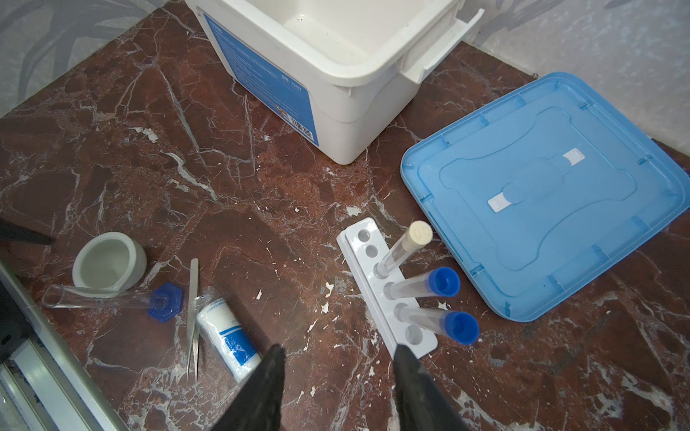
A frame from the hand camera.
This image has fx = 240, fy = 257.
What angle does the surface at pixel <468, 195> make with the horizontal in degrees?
1°
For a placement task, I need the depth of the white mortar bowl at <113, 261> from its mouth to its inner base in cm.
2.5cm
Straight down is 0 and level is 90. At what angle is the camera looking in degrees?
20°
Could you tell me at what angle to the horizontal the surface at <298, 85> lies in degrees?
84°
